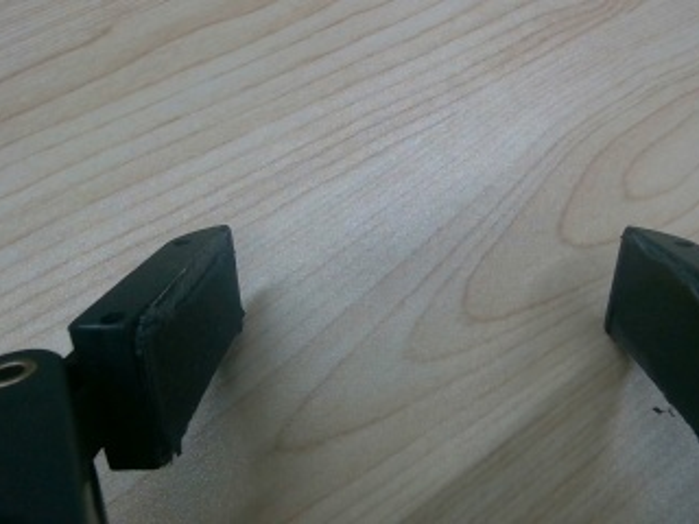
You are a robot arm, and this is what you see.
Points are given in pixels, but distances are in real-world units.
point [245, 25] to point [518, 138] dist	3.5 inches
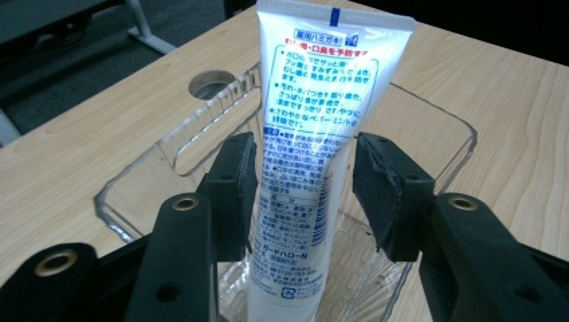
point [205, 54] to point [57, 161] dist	7.3 inches
